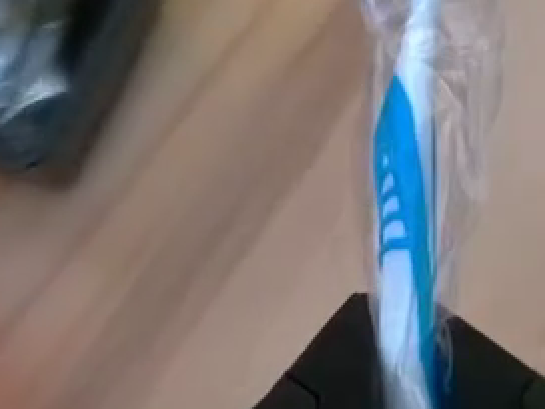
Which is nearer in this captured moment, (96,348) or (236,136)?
(96,348)

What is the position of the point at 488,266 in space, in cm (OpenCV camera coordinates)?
(7.4, 2.1, 21.7)

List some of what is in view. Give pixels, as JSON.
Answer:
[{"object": "clear-wrapped blue toothbrush", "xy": [408, 152]}]

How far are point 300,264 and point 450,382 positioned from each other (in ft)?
0.477

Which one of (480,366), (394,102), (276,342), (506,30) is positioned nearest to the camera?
(480,366)

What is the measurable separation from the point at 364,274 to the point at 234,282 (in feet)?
0.143

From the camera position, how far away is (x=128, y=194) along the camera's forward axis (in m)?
0.230

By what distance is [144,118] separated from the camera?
241 mm

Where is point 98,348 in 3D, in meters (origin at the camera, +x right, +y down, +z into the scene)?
(-0.054, 0.045, 0.209)

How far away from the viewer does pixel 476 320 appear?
21.0 cm

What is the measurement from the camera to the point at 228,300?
0.703ft

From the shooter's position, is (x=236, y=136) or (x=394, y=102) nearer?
(x=394, y=102)

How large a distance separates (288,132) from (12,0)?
0.369ft

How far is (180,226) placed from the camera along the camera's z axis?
22.5 centimetres

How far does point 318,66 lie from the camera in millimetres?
249

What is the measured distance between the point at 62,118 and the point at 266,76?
87 mm

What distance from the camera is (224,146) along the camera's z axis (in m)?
0.236

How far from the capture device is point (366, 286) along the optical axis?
0.214 meters
